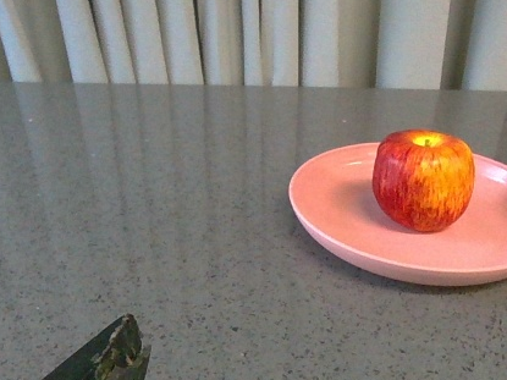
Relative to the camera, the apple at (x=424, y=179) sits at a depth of 31.7 centimetres.
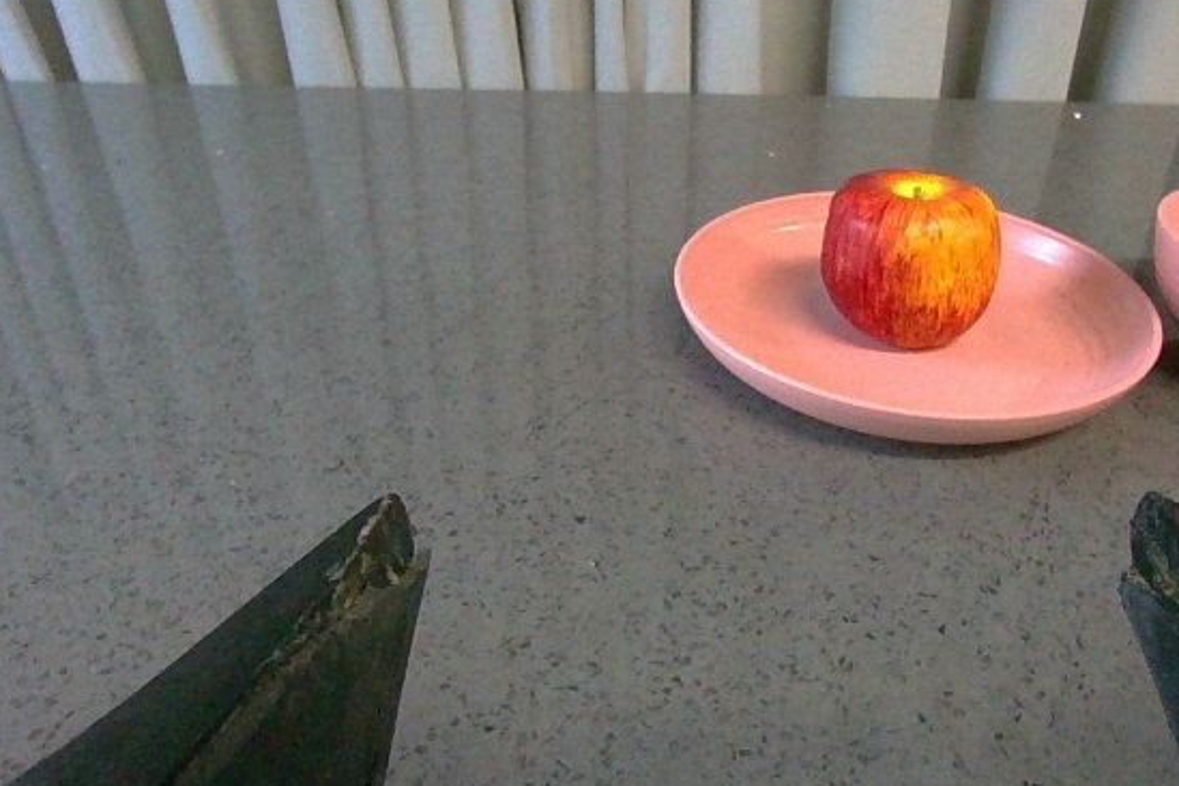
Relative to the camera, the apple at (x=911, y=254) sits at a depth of 31.6 centimetres.
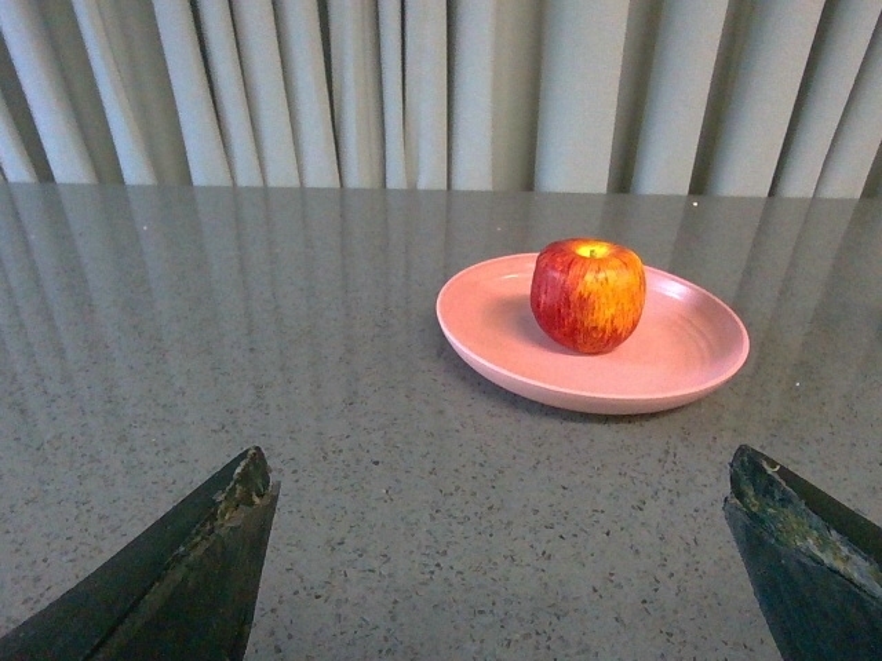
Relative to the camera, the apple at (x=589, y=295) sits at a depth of 31.8 centimetres.
